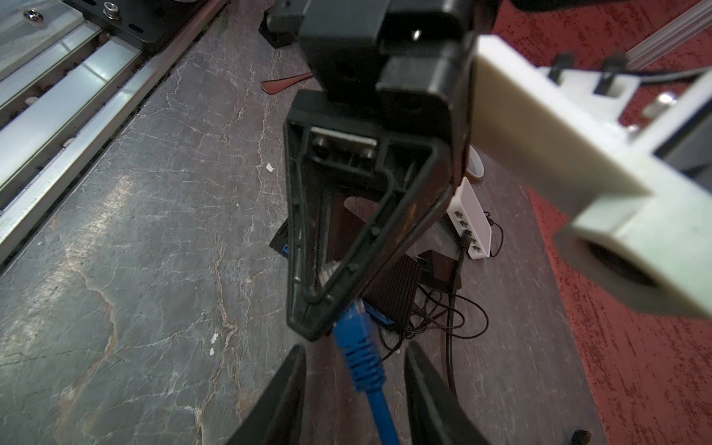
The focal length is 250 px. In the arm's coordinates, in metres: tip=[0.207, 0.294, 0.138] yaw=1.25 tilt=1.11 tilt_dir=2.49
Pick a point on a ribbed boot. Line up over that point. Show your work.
Ribbed boot: pixel (364, 361)
Spot straight below the gripper: (348, 358)
Offset right in the picture ≈ 0.000 m
Offset up in the picture ≈ -0.001 m
Picture right, in the arm's axes = (cos(yaw), sin(yaw)) = (cos(1.25), sin(1.25)) = (0.315, 0.949)
Picture up, in the arm's axes = (-sin(yaw), cos(yaw)) = (-0.949, 0.315)
Move = offset right × picture right + offset up × picture up = 0.000 × (0.315, 0.949) + (-0.001) × (-0.949, 0.315) = (0.001, 0.000) m
Goal = tip + move = (0.207, 0.294) + (0.001, 0.000) = (0.208, 0.294) m
Length of the move = √(0.001² + 0.000²) = 0.001 m
Lined up before moving (within 0.02 m)? 0.001 < 0.02, so yes
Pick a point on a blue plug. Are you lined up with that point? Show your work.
Blue plug: pixel (353, 327)
Spot straight below the gripper: (348, 358)
Offset right in the picture ≈ -0.003 m
Offset up in the picture ≈ 0.009 m
Picture right, in the arm's axes = (cos(yaw), sin(yaw)) = (cos(1.25), sin(1.25)) = (0.315, 0.949)
Picture up, in the arm's axes = (-sin(yaw), cos(yaw)) = (-0.949, 0.315)
Move = offset right × picture right + offset up × picture up = -0.003 × (0.315, 0.949) + 0.009 × (-0.949, 0.315) = (-0.009, 0.000) m
Goal = tip + move = (0.207, 0.294) + (-0.009, 0.000) = (0.198, 0.294) m
Length of the move = √((-0.009)² + 0.000²) = 0.009 m
Lined up (within 0.02 m)? 0.009 < 0.02, so yes
